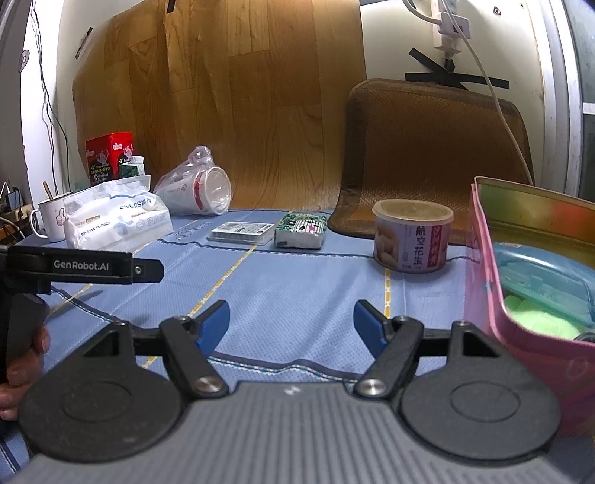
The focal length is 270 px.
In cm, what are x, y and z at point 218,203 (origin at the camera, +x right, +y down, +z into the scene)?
(-12.9, -6.2, 48.5)

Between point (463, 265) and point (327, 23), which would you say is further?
point (327, 23)

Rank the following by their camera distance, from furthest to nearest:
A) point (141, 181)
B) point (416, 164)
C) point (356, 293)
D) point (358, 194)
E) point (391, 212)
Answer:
point (358, 194), point (416, 164), point (141, 181), point (391, 212), point (356, 293)

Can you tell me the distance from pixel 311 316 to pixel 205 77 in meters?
0.518

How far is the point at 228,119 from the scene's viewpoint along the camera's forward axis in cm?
51.4

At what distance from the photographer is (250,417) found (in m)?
0.047

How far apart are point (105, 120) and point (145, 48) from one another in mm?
213

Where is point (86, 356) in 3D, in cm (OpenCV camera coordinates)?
(-5.8, 3.4, 5.8)

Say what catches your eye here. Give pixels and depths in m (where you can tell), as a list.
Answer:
- pink tin [521, 335]
- peanut can [412, 238]: 0.236 m

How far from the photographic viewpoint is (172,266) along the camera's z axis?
0.292 meters

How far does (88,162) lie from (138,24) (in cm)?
36.1

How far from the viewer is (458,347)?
0.067 metres

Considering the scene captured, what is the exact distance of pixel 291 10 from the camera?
0.396 meters

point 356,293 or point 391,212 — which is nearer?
point 356,293

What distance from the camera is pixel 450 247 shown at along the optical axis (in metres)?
0.284

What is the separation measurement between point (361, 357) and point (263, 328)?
0.073m

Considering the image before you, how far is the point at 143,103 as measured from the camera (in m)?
0.528

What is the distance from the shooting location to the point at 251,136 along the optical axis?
1.702 ft
